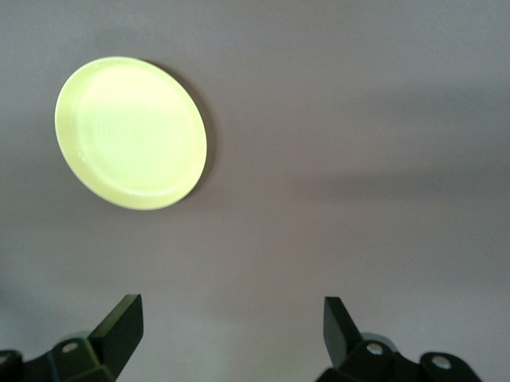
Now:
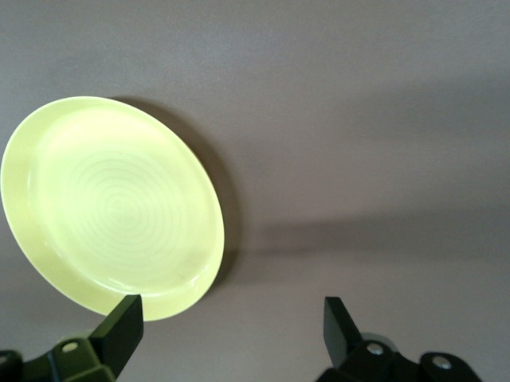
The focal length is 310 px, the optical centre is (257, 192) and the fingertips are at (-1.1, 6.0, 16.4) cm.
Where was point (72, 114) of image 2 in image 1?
[112, 68]
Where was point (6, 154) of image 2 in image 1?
[60, 94]
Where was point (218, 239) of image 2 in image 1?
[200, 159]
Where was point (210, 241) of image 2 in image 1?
[195, 160]
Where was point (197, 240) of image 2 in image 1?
[186, 160]
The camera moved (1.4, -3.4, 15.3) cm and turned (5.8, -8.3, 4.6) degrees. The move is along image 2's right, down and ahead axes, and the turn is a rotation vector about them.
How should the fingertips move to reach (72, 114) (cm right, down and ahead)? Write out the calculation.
Match in image 1: (112, 68)
Lens distortion: small
Without the rotation = (112, 68) rotated by (-5.8, 8.3, -4.6) degrees = (160, 118)
Shift in x = 160 - 72 = 88 px
Pixels from centre = 160 - 257 = -97 px
Depth = (focal length · move right - pixels from centre · move ahead) / shift = (310 · 1.4 - (-97) · 15.3) / 88 = (434 - (-1484.1)) / 88 = 1918.1 / 88 = 21.8 cm
Right of the camera ≈ -13.2 cm
Down from the camera ≈ -5.5 cm
Offset = (right, down, depth) - fingertips = (-13.2, -5.5, 21.8) - (-1.1, 6.0, 16.4) = (-12.1, -11.5, 5.4) cm
Would closing now pinch that exact spot? no
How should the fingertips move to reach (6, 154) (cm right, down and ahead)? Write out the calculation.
Match in image 1: (60, 94)
Lens distortion: small
Without the rotation = (60, 94) rotated by (-5.8, 8.3, -4.6) degrees = (117, 146)
Shift in x = 117 - 6 = 111 px
Pixels from centre = 117 - 257 = -140 px
Depth = (focal length · move right - pixels from centre · move ahead) / shift = (310 · 1.4 - (-140) · 15.3) / 111 = (434 - (-2142)) / 111 = 2576 / 111 = 23.2 cm
Right of the camera ≈ -19.0 cm
Down from the camera ≈ -2.9 cm
Offset = (right, down, depth) - fingertips = (-19.0, -2.9, 23.2) - (-1.1, 6.0, 16.4) = (-17.9, -8.9, 6.8) cm
Would closing now pinch that exact spot? no
